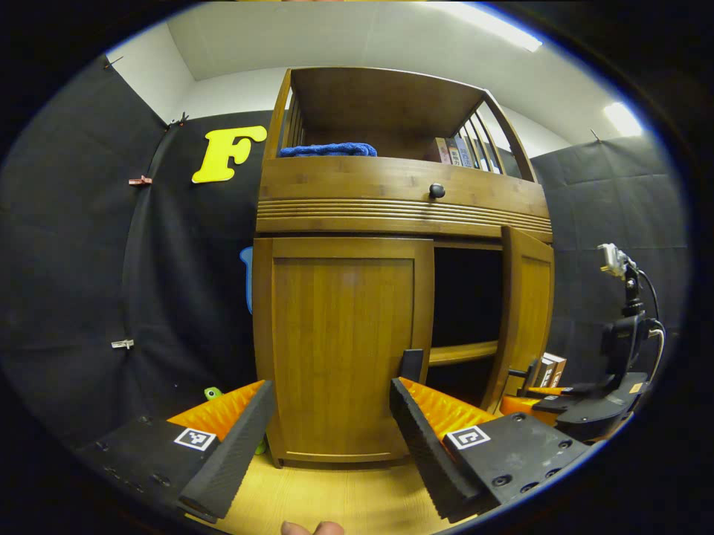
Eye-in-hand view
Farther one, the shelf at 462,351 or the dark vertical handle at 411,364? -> the shelf
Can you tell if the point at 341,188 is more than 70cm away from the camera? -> no
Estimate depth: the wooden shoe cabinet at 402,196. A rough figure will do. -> about 36cm
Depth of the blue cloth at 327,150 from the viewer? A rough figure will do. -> about 40cm
